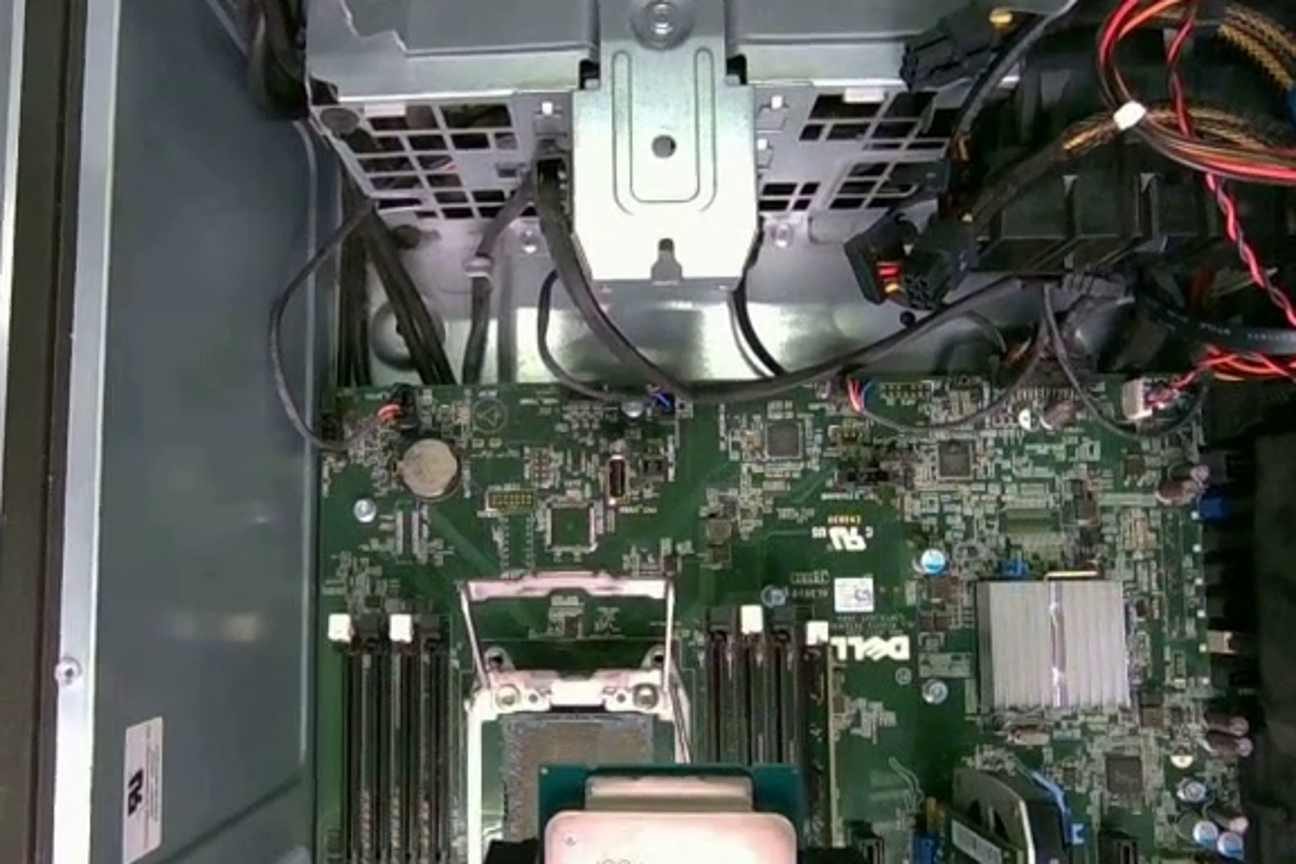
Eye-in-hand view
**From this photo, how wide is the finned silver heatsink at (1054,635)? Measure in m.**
0.046 m

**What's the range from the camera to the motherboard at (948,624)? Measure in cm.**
30.1 cm

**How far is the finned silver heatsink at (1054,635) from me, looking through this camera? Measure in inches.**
11.4 in

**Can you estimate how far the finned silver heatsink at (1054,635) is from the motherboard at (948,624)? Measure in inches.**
1.3 in

